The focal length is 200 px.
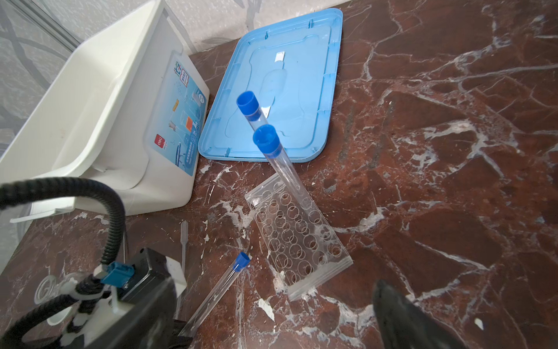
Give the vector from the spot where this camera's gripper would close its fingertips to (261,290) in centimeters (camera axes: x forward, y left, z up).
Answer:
(15.5, 1.2, -8.6)

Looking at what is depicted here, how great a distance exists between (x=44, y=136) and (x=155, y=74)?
0.722 ft

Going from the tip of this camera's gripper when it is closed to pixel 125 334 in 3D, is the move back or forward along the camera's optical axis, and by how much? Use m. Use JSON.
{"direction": "back", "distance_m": 0.031}

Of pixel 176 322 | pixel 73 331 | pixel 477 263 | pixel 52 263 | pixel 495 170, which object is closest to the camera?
pixel 73 331

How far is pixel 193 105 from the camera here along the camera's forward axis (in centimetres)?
38.5

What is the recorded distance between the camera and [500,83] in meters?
0.246

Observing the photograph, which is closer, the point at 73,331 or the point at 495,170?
the point at 73,331

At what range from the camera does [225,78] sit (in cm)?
44.3

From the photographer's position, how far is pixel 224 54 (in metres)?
0.519

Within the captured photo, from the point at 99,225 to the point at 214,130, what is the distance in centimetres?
31.4

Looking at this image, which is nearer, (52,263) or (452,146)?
(452,146)

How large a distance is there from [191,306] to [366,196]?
0.275m

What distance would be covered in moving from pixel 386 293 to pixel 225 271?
23.8cm

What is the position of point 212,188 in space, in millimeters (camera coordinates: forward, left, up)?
(347, 105, -22)

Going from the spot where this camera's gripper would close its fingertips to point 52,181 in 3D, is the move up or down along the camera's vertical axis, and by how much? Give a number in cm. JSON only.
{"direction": "up", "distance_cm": 4.8}

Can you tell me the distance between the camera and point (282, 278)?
9.65 inches

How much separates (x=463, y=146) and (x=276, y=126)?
0.824 ft

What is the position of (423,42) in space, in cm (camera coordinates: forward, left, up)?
(31.1, -24.2, 19.7)

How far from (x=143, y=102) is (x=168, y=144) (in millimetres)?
63

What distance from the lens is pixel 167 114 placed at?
1.025 ft

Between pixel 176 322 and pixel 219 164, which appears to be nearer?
pixel 176 322

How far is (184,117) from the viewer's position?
353 millimetres

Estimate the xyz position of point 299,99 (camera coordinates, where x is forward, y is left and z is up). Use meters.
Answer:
(0.349, -0.050, 0.126)

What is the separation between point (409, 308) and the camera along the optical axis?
0.236ft

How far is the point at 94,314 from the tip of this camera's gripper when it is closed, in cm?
16.3

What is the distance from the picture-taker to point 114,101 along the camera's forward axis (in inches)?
8.77

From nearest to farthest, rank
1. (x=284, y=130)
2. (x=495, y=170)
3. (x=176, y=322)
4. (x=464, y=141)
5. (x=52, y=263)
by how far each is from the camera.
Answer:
(x=495, y=170) → (x=464, y=141) → (x=176, y=322) → (x=284, y=130) → (x=52, y=263)
